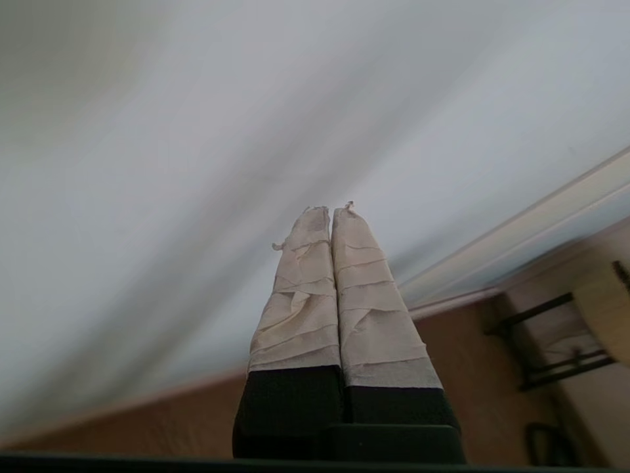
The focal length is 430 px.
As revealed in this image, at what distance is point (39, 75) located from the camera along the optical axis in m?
0.190

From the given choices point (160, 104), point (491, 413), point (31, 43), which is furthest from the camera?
point (491, 413)

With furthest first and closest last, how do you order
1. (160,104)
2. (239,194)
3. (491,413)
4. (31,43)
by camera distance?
(491,413) → (239,194) → (160,104) → (31,43)

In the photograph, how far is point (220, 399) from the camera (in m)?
1.053

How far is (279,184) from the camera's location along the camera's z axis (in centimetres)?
36.1

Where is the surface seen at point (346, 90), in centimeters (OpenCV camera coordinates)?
(2.1, -9.9, 29.5)

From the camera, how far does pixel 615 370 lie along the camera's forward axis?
1950mm

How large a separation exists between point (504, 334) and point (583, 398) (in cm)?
41.6

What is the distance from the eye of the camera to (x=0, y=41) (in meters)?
0.172

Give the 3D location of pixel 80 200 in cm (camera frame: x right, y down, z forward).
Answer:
(-15.4, -2.4, 26.9)

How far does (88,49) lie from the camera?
0.625 ft

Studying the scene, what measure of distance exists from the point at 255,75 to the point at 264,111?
1.18 inches

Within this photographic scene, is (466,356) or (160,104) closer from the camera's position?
(160,104)

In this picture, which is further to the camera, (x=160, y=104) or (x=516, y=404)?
(x=516, y=404)

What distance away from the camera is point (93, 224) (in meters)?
0.297

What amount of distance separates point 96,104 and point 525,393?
89.18 inches

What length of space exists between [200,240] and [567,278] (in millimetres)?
2132

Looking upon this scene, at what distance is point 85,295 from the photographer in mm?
388

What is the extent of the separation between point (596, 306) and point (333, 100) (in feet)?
6.243

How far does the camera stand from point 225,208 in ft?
1.166

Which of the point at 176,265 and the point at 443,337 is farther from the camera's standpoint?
the point at 443,337

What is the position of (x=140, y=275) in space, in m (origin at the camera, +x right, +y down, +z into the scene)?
(-0.167, 0.037, 0.397)

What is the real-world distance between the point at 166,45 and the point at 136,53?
1.5 centimetres
